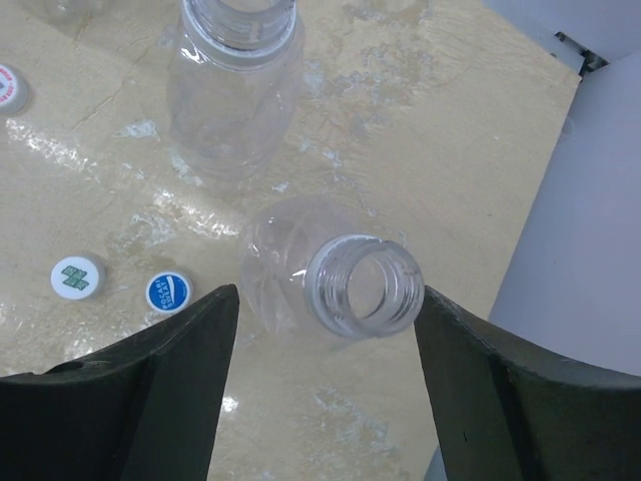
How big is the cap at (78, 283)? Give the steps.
Physical size ≈ 2.9 cm
Opposite edges: (78, 256), (78, 300)
Apparent size = 300 - 256 = 44 px
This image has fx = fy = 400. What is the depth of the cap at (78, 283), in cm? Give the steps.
Distance from the camera = focal length * physical size / apparent size = 400 * 2.9 / 44 = 26.4 cm
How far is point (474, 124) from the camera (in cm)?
35.4
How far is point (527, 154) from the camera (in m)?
0.37
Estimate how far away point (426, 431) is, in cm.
33.7
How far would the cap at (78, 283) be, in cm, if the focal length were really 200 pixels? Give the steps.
Distance from the camera = focal length * physical size / apparent size = 200 * 2.9 / 44 = 13.2 cm
